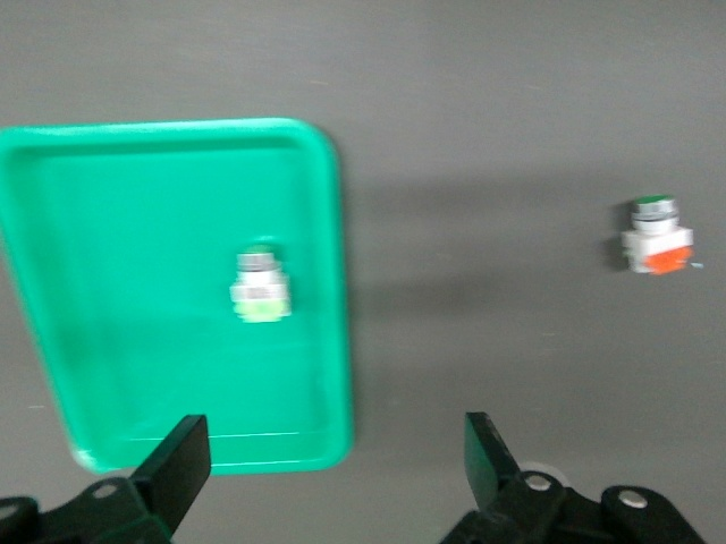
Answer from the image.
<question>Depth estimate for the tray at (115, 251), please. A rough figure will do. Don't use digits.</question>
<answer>three hundred seventy-nine millimetres</answer>
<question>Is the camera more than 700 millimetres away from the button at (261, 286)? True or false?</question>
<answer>false</answer>
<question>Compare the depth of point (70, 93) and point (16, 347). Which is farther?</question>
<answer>point (16, 347)</answer>
